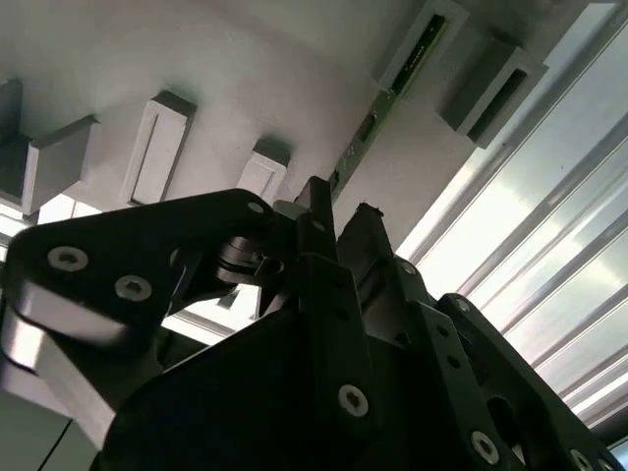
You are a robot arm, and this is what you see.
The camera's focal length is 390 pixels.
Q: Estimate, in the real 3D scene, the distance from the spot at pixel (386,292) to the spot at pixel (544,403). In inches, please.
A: 1.8
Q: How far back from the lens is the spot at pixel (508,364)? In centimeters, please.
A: 10.1
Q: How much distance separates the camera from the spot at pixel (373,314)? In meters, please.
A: 0.117
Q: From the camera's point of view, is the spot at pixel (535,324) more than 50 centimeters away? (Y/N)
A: N.
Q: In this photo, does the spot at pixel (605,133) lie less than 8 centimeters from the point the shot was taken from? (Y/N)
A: N.
